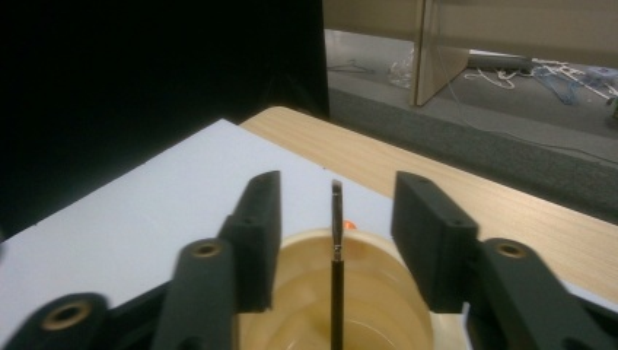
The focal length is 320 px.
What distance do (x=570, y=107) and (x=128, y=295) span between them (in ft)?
6.629

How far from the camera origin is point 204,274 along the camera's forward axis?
0.058 meters

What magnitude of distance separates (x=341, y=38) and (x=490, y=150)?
5.524 feet

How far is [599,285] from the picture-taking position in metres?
0.233

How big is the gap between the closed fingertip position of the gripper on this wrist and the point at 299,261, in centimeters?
6.3

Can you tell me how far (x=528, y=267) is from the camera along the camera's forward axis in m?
0.063

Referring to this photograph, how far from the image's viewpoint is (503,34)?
1.318 m

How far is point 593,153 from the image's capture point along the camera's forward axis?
1310 millimetres

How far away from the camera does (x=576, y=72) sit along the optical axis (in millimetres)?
1826

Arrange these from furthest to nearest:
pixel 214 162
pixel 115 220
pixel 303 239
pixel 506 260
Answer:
pixel 214 162
pixel 115 220
pixel 303 239
pixel 506 260

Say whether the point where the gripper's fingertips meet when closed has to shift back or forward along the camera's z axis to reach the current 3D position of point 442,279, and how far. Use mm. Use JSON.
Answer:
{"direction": "back", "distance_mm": 35}

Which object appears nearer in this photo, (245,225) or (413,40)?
(245,225)

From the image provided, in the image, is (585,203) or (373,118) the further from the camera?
(373,118)

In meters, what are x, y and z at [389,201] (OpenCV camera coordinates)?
(0.077, 0.026, 0.298)

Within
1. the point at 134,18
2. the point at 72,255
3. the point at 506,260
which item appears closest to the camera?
the point at 506,260

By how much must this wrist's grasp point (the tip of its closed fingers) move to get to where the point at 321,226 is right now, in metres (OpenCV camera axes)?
(0.003, 0.040, 0.173)

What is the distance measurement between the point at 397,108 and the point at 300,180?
1524 millimetres

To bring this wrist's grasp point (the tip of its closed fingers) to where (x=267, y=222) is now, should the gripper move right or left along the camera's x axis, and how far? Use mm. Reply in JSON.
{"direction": "left", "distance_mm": 19}

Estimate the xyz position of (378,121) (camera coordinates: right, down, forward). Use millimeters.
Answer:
(399, -303, 1813)

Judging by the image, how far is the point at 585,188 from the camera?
4.163 feet

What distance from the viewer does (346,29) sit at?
5.848 ft

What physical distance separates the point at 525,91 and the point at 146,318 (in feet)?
7.055

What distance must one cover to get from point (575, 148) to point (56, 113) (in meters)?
1.850

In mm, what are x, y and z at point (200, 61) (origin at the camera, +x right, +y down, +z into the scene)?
(-356, -373, 1043)

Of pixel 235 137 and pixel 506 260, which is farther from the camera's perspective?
pixel 235 137

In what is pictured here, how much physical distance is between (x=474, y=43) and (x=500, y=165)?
0.567 metres

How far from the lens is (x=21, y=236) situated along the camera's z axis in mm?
323
